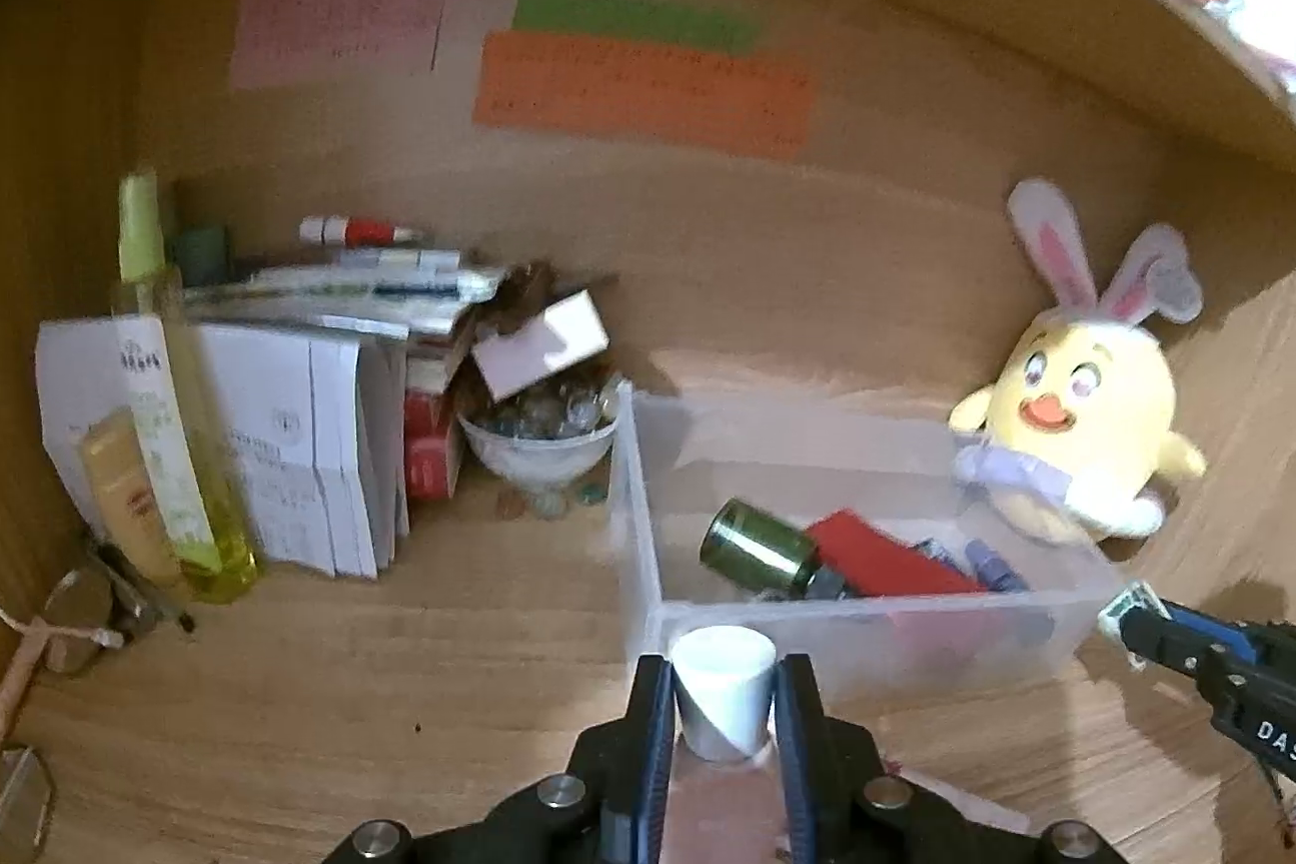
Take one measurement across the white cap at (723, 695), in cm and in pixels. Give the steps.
True span ≈ 2.9 cm
Edges: (723, 626), (723, 761)
Span in pixels = 761 − 626 = 135 px
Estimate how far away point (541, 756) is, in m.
0.236
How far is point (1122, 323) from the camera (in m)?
0.371
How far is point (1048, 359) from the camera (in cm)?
39.1
